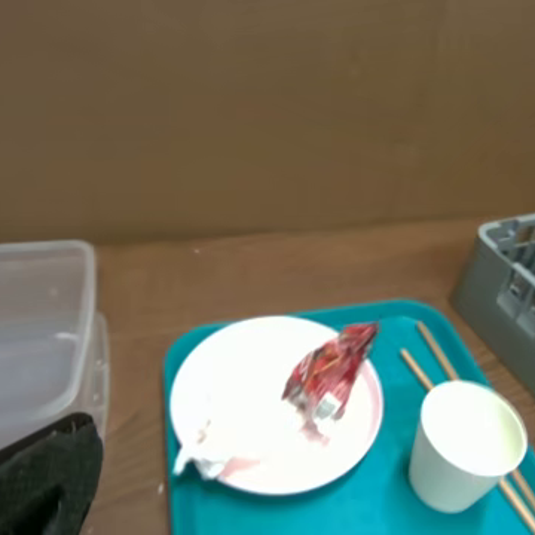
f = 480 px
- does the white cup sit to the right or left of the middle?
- Right.
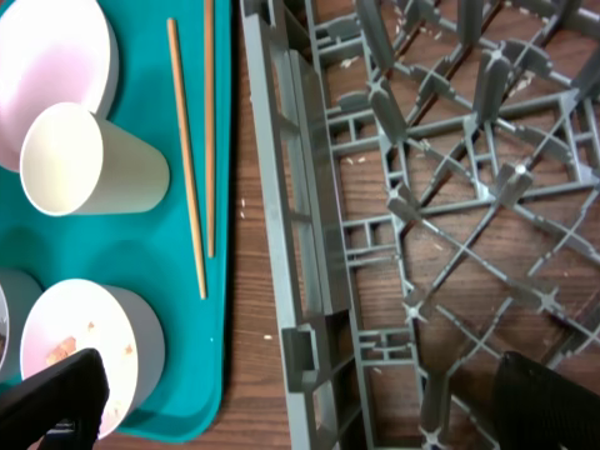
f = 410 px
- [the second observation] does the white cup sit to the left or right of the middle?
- Left.
